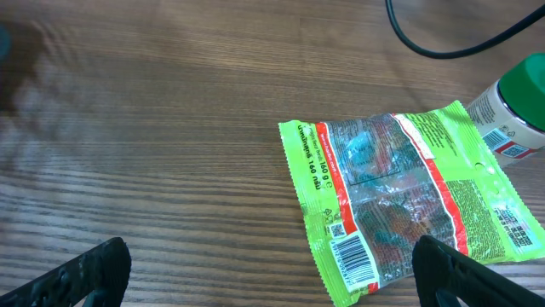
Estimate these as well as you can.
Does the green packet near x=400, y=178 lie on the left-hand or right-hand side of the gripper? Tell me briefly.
Going by the photo, right.

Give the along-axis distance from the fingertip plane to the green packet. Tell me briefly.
11.1 cm.

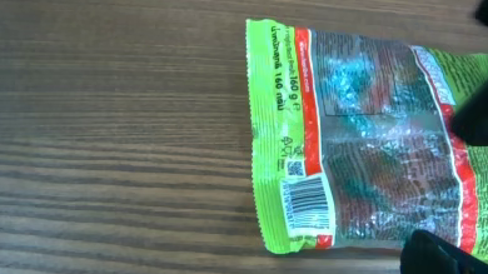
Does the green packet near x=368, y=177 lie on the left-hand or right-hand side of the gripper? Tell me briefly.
Going by the photo, right.

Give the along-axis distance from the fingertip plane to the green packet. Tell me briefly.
9.8 cm.

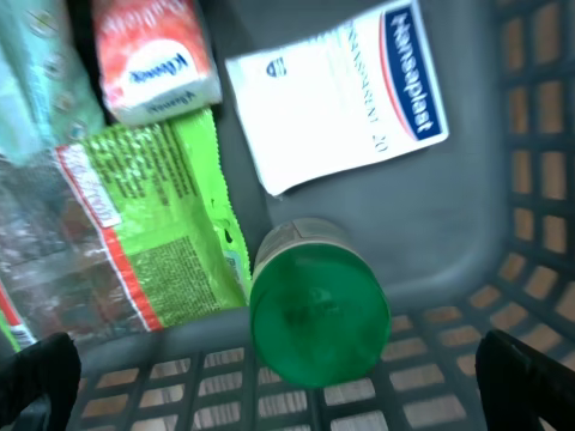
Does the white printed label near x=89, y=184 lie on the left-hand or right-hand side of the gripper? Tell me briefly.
Going by the photo, left.

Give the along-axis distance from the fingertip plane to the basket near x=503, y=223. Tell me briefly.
14.6 cm.

